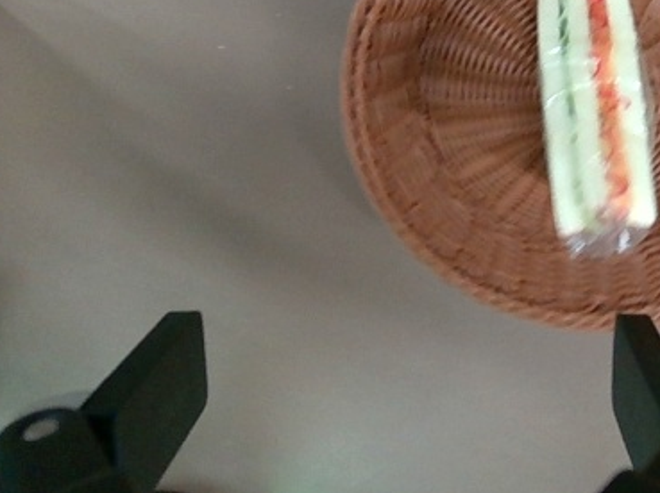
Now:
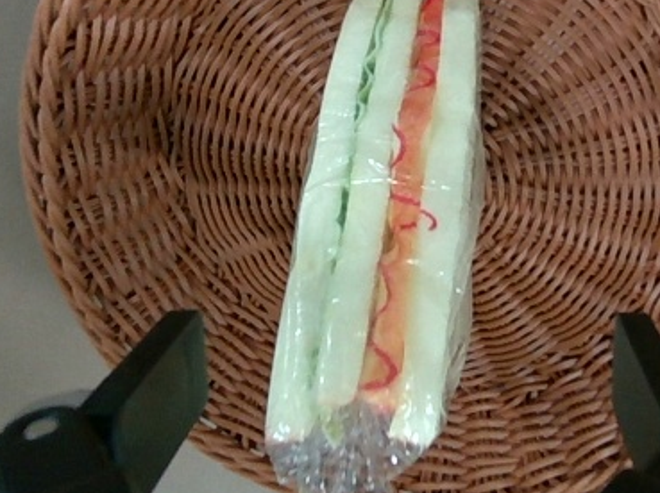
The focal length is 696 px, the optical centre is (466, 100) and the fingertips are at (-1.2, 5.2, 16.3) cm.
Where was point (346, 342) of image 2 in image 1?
[594, 176]
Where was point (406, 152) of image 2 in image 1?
[601, 66]
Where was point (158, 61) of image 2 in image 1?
[411, 47]
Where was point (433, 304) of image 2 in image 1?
[639, 147]
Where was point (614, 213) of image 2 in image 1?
out of view
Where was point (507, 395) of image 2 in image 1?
out of view
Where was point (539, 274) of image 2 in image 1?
out of view
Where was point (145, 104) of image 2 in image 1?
[405, 76]
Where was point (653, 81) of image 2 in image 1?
out of view
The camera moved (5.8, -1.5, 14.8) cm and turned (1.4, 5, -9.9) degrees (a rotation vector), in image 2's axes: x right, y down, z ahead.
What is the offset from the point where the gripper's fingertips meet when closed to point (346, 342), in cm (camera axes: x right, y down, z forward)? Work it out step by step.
Same point in image 1: (594, 176)
Lens distortion: small
Corrected for the turn = (594, 176) rotated by (-1.4, -5, 9.9) degrees = (516, 208)
Disparity in x = 516 − 346 = 170 px
Pixels from centre = 516 − 466 = 50 px
Depth = (focal length × move right − pixels from centre × move ahead) ÷ disparity = (696 × 5.8 − 50 × 14.8) ÷ 170 = (4036.8 − 740) ÷ 170 = 3296.8 ÷ 170 = 19.4 cm
Right of the camera = (x − centre x) × depth ÷ focal length = (346 − 466) × 19.4 ÷ 696 = -3.3 cm
Down from the camera = (y − centre y) × depth ÷ focal length = (342 − 100) × 19.4 ÷ 696 = 6.7 cm
From the fingertips = (right, down, depth) − fingertips = (-3.3, 6.7, 19.4) − (-1.2, 5.2, 16.3) = (-2.1, 1.5, 3.1) cm
If I closed now, would that point be between the fingertips? no
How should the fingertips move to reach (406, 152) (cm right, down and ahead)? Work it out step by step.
Same point in image 1: (601, 66)
Lens distortion: small
Corrected for the turn = (601, 66) rotated by (-1.4, -5, 9.9) degrees = (541, 101)
Disparity in x = 541 − 406 = 135 px
Pixels from centre = 541 − 466 = 75 px
Depth = (focal length × move right − pixels from centre × move ahead) ÷ disparity = (696 × 5.8 − 75 × 14.8) ÷ 135 = (4036.8 − 1110) ÷ 135 = 2926.8 ÷ 135 = 21.7 cm
Right of the camera = (x − centre x) × depth ÷ focal length = (406 − 466) × 21.7 ÷ 696 = -1.9 cm
Down from the camera = (y − centre y) × depth ÷ focal length = (152 − 100) × 21.7 ÷ 696 = 1.6 cm
From the fingertips = (right, down, depth) − fingertips = (-1.9, 1.6, 21.7) − (-1.2, 5.2, 16.3) = (-0.7, -3.6, 5.4) cm
If I closed now, would that point be between the fingertips? no
